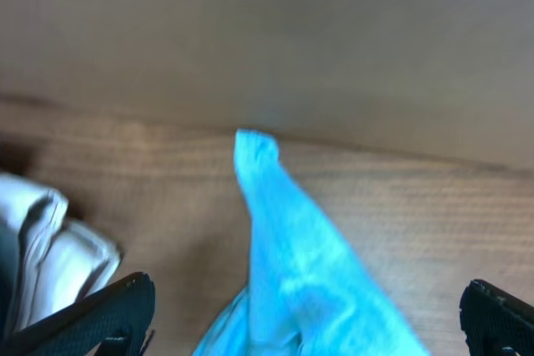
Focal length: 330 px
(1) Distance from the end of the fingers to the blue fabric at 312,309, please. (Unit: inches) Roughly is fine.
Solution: ~5 inches
